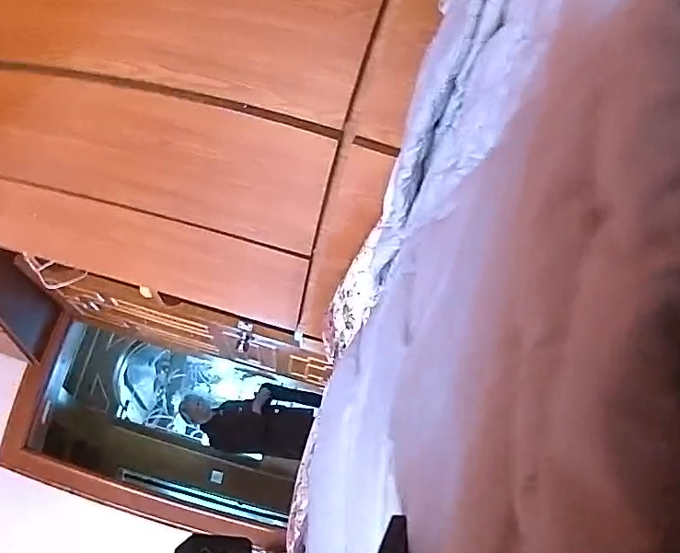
Input: depth from camera for point (351, 148)
(Unit: m)
Output: ~0.89 m
Input: Is point (132, 467) nearer the camera than point (77, 17), or is it the reverse?
Output: point (77, 17)
Input: I want to know how far point (46, 400) is from the camera. (Unit: m)
Output: ~2.54 m
